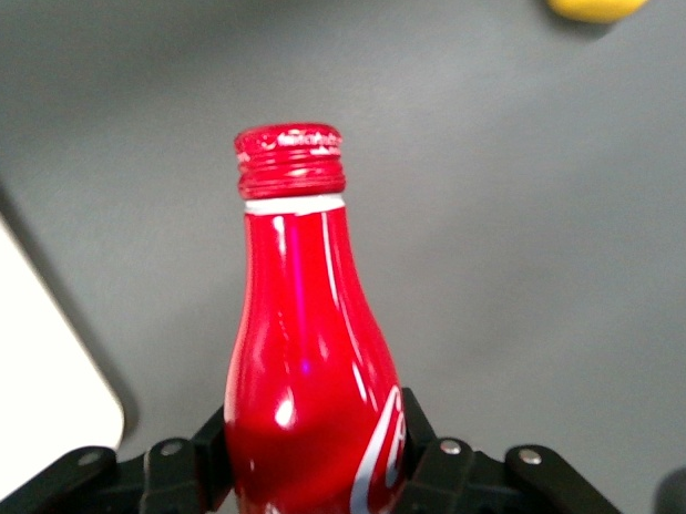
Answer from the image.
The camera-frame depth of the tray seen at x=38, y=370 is 334 millimetres.
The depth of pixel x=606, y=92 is 363 millimetres.
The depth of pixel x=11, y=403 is 334 millimetres.
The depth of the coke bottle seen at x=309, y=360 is 111 millimetres.
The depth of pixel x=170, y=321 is 346 millimetres.
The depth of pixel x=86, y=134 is 322 millimetres.
